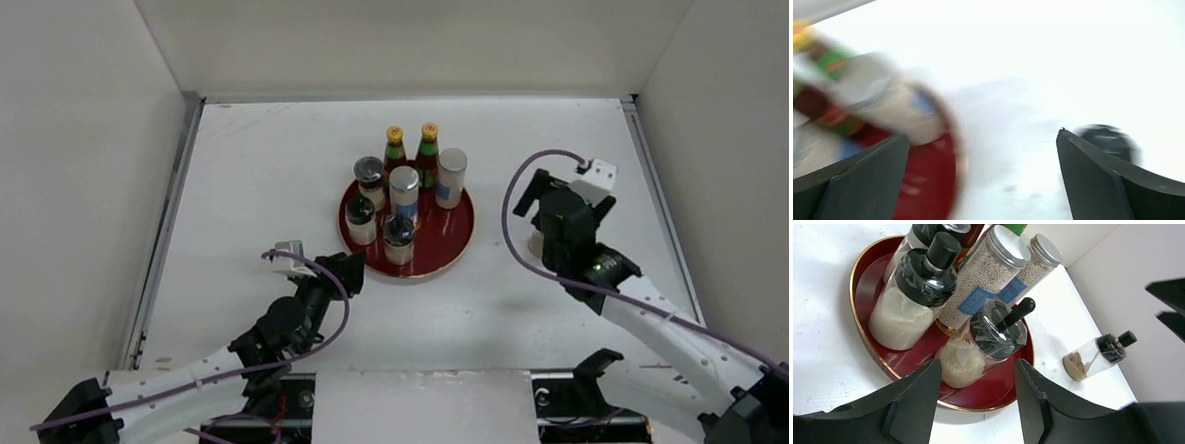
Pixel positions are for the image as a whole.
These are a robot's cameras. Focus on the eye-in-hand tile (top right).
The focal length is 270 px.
Question: Relative to the TCP, is the tray located at (918, 196) off to the right?
A) Yes
B) No
Answer: B

Question: Please report the left/right offset of the dark lid located at (1106, 140) from the gripper.
A) right 99 millimetres
B) left 99 millimetres
Answer: A

Question: After going 20 millimetres forward, am I still short of the dark lid located at (1106, 140)?
A) Yes
B) No
Answer: A

Question: How much reach is still needed along the approach axis to get level with the tray located at (918, 196)?
A) 32 millimetres
B) 87 millimetres
C) 144 millimetres
D) 53 millimetres
Answer: D

